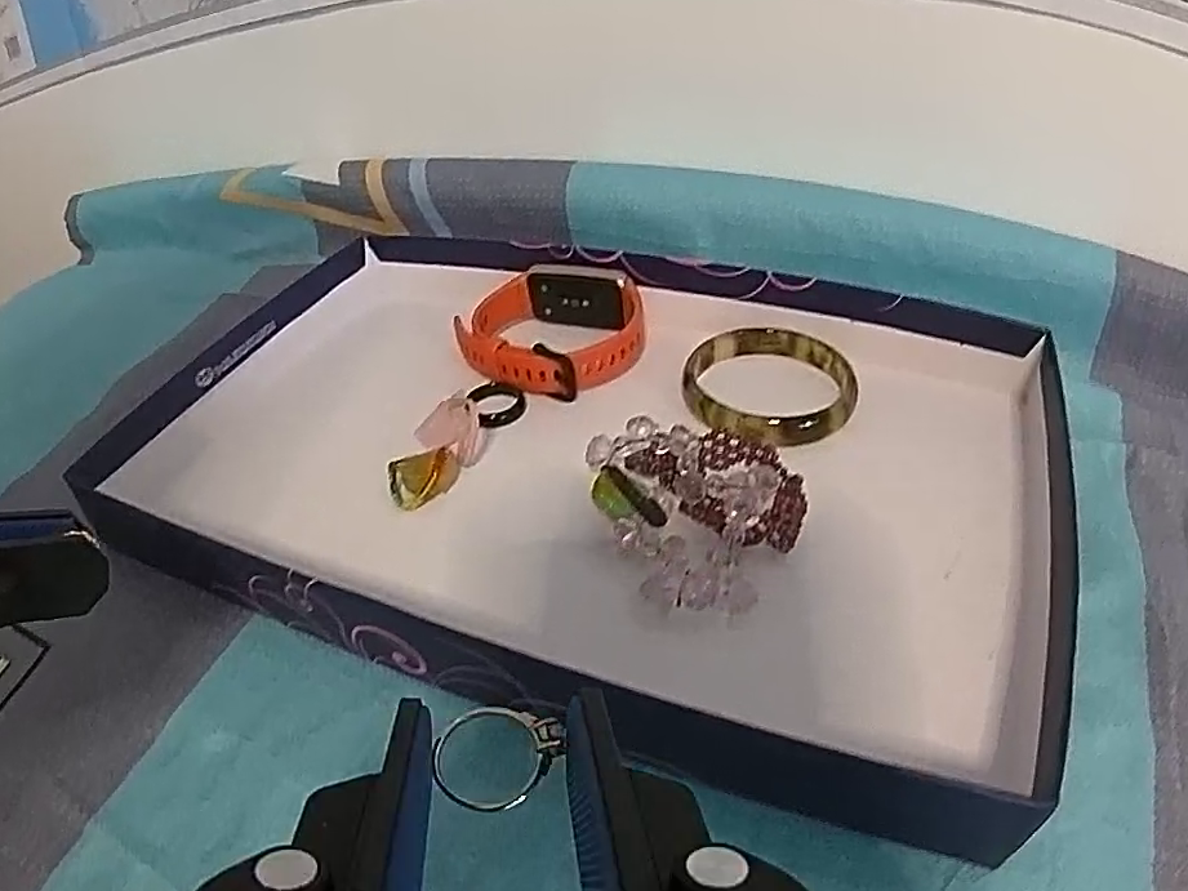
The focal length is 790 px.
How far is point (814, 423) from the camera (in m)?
0.24
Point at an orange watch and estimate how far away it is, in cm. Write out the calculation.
Location: (599, 301)
Edges: (455, 334), (645, 334)
Size in the image = 645 − 455 = 190 px
Real size ≈ 7.0 cm
Distance from the camera = focal length × real size / size in the image = 790 × 7.0 / 190 = 29.1 cm
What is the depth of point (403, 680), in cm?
20.3
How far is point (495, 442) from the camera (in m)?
0.27
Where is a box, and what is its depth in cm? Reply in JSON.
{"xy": [891, 685], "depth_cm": 17.5}
